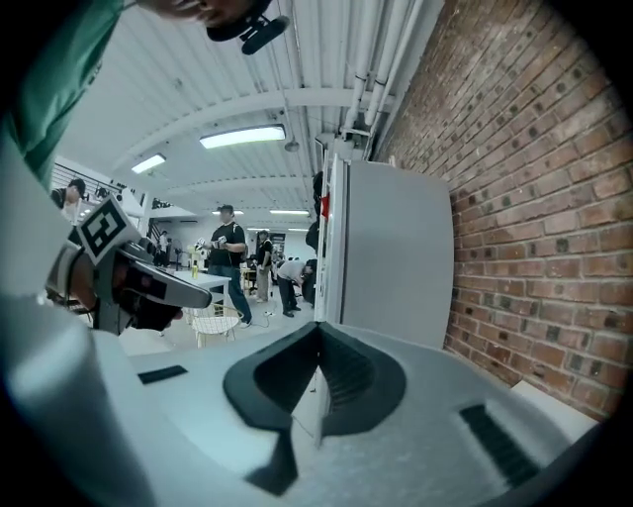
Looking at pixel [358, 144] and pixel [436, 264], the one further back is pixel [358, 144].
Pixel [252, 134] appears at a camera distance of 1.50 m.
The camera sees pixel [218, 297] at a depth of 1.64 m.
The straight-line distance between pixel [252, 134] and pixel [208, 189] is 2.92 m.
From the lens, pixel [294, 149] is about 1.76 m away.
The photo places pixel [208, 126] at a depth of 1.61 m.
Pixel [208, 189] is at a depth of 3.41 m.
